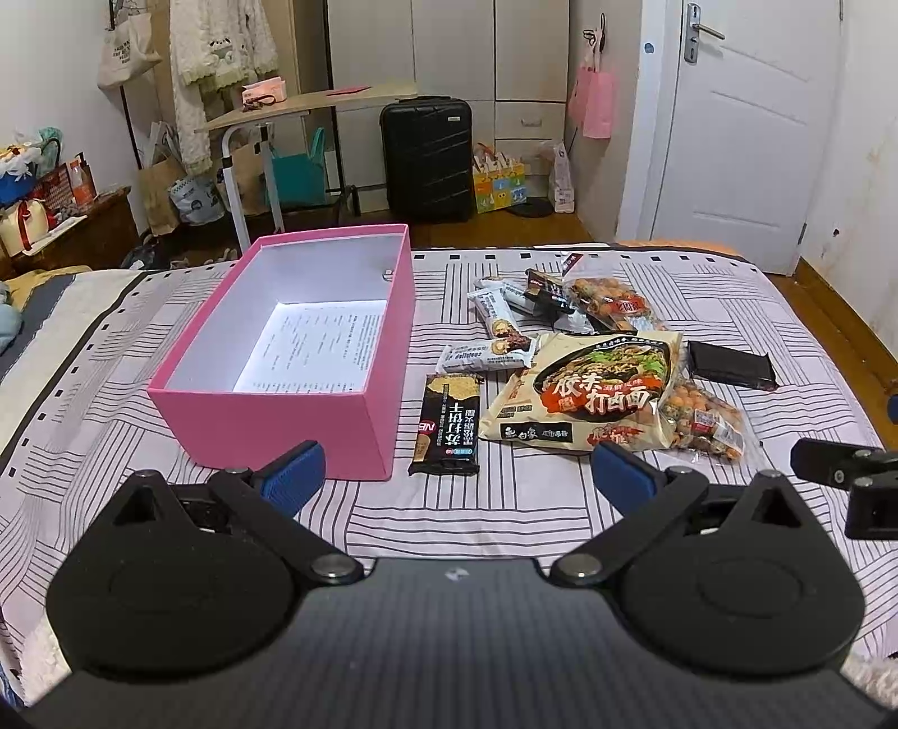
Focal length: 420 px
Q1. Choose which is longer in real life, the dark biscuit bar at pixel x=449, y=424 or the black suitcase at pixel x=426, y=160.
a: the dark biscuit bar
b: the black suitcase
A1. b

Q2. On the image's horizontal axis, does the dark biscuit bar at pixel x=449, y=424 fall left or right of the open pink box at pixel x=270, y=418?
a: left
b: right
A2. b

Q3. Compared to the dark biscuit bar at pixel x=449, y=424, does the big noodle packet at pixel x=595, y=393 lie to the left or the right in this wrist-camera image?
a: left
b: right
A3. b

